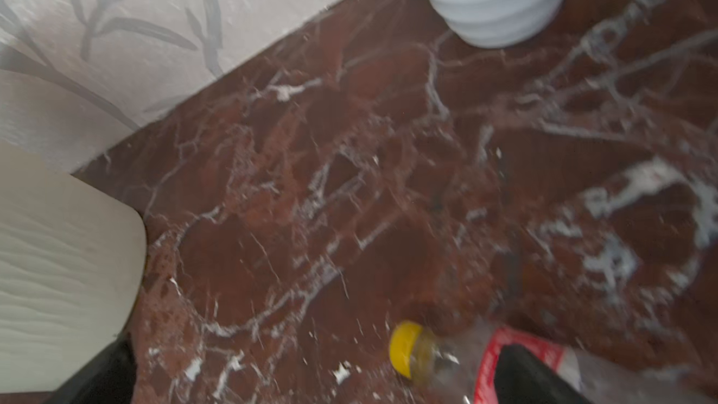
Operator: How far do I need to slide sideways to line up with the red-label bottle at column 603, row 391 (centimeters)? Return JSON. Count right as positive.
Robot: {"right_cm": 12.8}
Operator: Compute the distance along the gripper's forward axis from the finger tips to the red-label bottle at column 603, row 391. In centimeters, please. Return JSON.
Robot: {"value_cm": 3.4}
Operator: Based on the wrist camera, what up or down move of the end effector aligns it with the red-label bottle at column 603, row 391 (centimeters)? Return JSON. Use signs: + is up.
Robot: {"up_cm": -7.0}
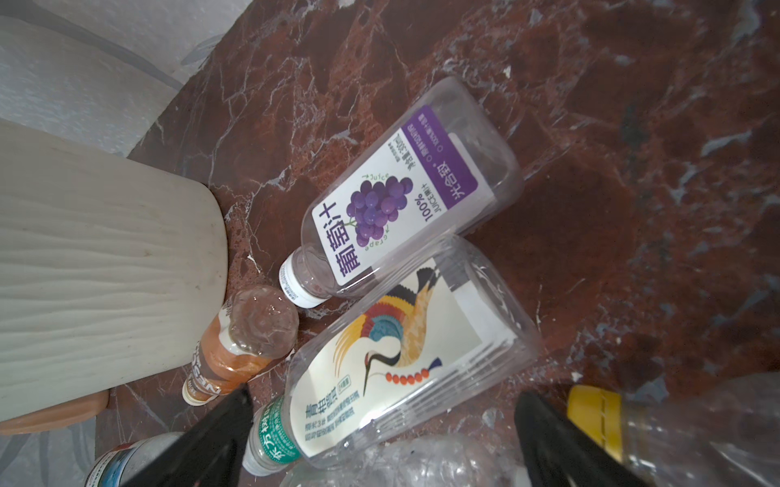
Operator: How far do I need to slide sideways to line up with the crane-labelled bottle at column 401, row 358 (centimeters)? Return JSON. Positive means right.
Robot: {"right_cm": 1.0}
Operator: Compute the distance along the gripper's forward axis from the finger tips to the crane-labelled bottle at column 401, row 358. In centimeters, please. Return JSON.
Robot: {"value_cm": 2.1}
Operator: Based on the wrist camera, what up or down move of the end effector aligns it with the grape-juice bottle at column 405, row 198 (centimeters)? Return JSON. Use signs: + is up.
Robot: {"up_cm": 4.3}
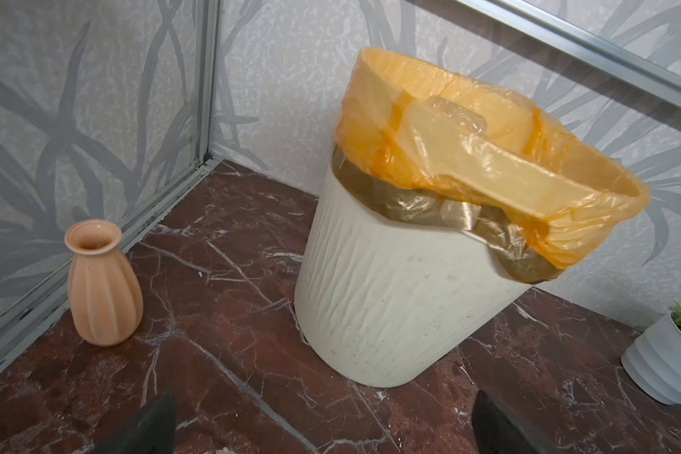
Operator: How far do I need to slide sideways to line up with the bin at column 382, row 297 (centimeters)? Return JSON. Count right as positive.
Robot: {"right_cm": 5.8}
Operator: Compute the distance along the gripper's forward axis from the finger tips to the bin. In centimeters, please. Return JSON.
Robot: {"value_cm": 16.1}
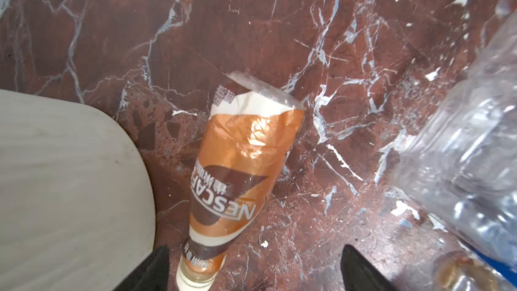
Operator: How far do I need to slide sideways to line up with the bin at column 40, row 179 (centimeters)? Return JSON. Use signs: + is right.
Robot: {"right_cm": -12.8}
Operator: Compute the distance along the gripper's forward axis from the finger tips to the coffee bottle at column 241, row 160. In centimeters, please. Return JSON.
Robot: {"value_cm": 3.9}
